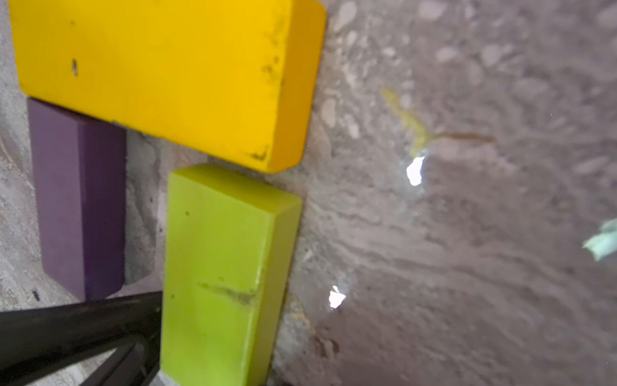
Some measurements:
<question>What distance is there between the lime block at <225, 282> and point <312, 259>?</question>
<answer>Approx. 0.022 metres.</answer>
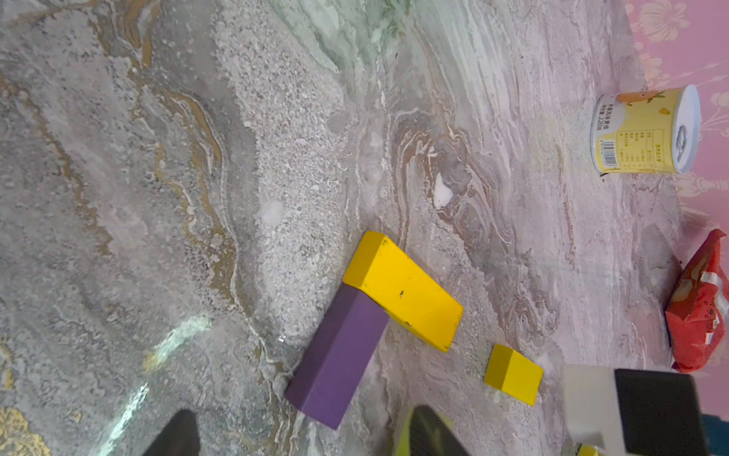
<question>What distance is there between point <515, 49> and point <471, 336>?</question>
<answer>Approx. 0.201 metres.</answer>
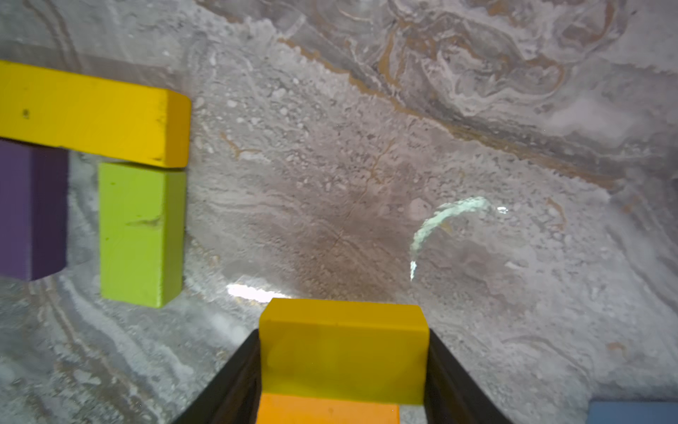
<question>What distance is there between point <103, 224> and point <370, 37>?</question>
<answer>Approx. 0.141 metres.</answer>
